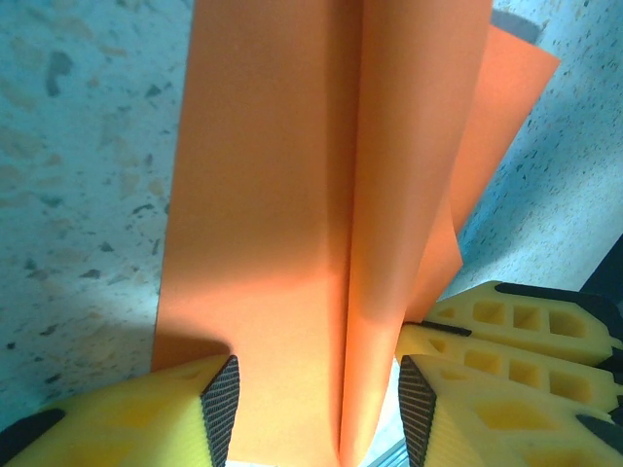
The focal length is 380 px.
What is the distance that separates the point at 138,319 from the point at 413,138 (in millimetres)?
60

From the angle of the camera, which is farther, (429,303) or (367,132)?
(429,303)

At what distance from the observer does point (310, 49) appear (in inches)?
2.37

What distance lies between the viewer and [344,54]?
0.065 m

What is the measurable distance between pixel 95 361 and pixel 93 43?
0.053m

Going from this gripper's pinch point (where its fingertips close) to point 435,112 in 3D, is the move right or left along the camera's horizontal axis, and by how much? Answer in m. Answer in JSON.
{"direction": "right", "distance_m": 0.021}

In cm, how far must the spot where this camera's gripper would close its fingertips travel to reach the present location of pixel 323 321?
1.8

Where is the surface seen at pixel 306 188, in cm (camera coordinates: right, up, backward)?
(-0.1, 0.9, -7.6)

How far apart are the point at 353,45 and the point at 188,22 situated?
29 mm

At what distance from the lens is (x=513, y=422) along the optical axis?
69 millimetres

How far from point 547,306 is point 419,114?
100 mm

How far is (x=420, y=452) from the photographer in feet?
0.256

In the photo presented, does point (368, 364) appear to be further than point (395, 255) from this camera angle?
Yes

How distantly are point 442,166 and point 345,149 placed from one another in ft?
0.067

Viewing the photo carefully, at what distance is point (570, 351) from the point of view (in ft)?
0.381

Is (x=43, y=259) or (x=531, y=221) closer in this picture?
(x=43, y=259)

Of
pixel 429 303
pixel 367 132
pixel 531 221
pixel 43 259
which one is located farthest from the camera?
pixel 531 221

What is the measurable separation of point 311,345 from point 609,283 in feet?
2.219

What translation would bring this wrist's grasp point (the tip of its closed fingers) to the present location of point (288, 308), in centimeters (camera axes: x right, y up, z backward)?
(-0.7, 1.5, -0.2)

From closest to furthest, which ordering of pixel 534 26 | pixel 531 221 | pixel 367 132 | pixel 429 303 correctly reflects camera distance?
pixel 367 132 → pixel 534 26 → pixel 429 303 → pixel 531 221

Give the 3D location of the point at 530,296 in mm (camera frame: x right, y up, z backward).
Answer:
(78, -23, -135)

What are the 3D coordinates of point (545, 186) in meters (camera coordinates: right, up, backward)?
(0.111, 0.022, -0.179)

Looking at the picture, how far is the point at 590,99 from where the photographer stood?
0.154 meters

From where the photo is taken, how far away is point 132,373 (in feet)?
0.244

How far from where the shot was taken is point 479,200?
5.40 inches

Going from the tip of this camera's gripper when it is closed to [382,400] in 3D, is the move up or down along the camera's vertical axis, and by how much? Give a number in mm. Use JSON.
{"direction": "down", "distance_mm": 26}

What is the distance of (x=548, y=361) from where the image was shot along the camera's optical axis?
114mm
